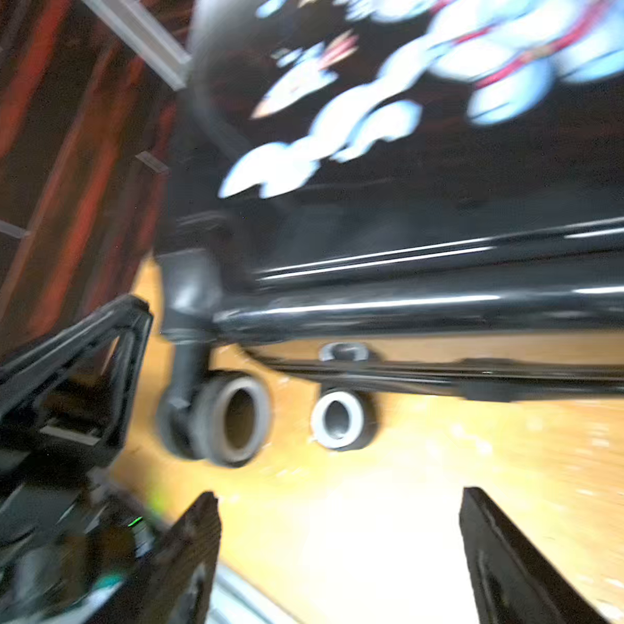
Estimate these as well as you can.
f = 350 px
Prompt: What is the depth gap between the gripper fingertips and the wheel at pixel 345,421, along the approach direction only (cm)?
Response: ~19.9 centimeters

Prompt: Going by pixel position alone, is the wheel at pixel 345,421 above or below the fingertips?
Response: above

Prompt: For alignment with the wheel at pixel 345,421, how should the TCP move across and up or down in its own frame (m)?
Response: right: 0.016 meters, then down: 0.156 meters

